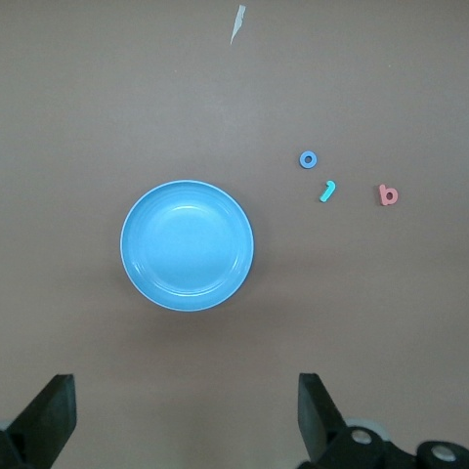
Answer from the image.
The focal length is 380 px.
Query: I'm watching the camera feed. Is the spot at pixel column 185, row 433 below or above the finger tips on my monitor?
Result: below
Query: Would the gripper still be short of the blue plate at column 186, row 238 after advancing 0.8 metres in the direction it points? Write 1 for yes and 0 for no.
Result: 0
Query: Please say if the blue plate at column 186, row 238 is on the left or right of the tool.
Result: left
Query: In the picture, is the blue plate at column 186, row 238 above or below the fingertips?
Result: above
